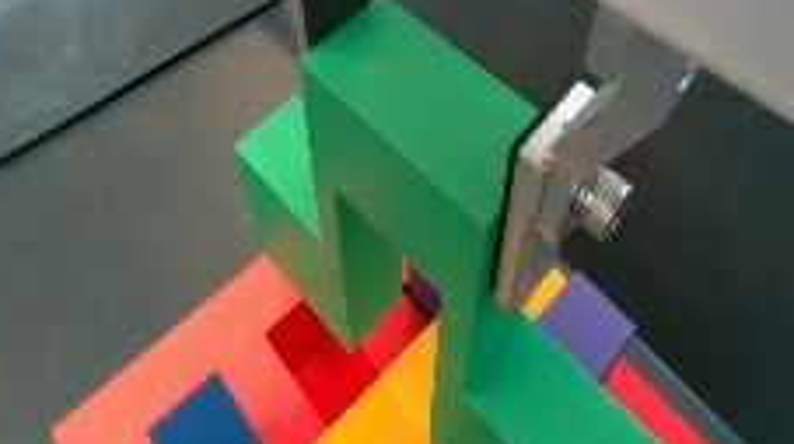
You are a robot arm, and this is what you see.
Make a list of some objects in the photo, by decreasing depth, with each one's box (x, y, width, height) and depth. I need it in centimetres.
purple block: [402, 266, 39, 52], 27.8 cm
yellow block: [525, 269, 42, 49], 26.4 cm
purple block: [539, 273, 98, 108], 22.3 cm

